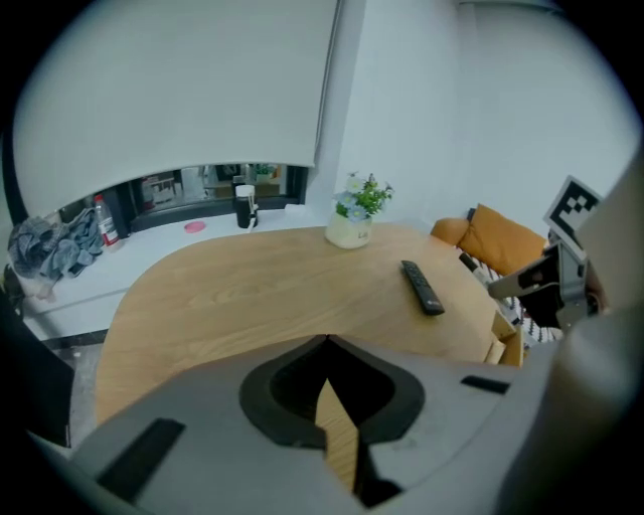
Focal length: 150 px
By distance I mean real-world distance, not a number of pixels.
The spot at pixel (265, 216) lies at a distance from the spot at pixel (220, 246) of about 40cm.
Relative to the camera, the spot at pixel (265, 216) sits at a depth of 67cm.
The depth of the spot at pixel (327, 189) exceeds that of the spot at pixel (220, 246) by 30cm.
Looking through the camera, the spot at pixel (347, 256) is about 35cm away.
